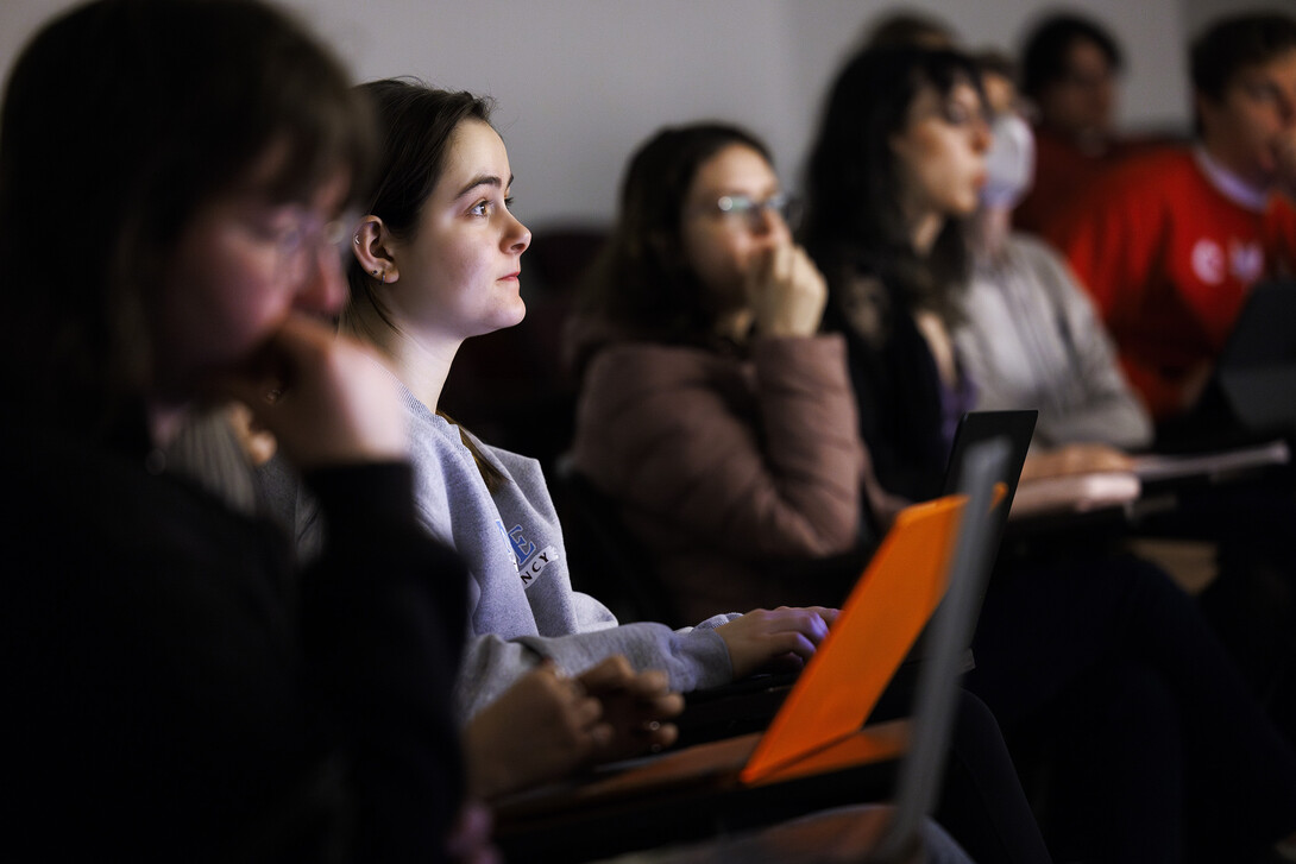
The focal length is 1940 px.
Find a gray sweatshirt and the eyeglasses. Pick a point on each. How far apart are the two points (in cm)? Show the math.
Gray sweatshirt: pixel (515, 573), depth ~ 165.6 cm
Eyeglasses: pixel (757, 210), depth ~ 243.9 cm
Offset in the image plane ~ 47.1 cm
Depth offset = 243.9 - 165.6 = 78.3 cm
Total distance = sqrt(offset in the image plane**2 + depth offset**2) = sqrt(47.1**2 + 78.3**2) = 91.4 cm
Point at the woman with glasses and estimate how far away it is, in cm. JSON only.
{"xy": [717, 380], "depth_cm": 232.9}
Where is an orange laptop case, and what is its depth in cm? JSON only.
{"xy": [811, 699], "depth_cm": 133.7}
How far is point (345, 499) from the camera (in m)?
1.248
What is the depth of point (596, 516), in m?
2.216
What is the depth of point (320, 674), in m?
1.229
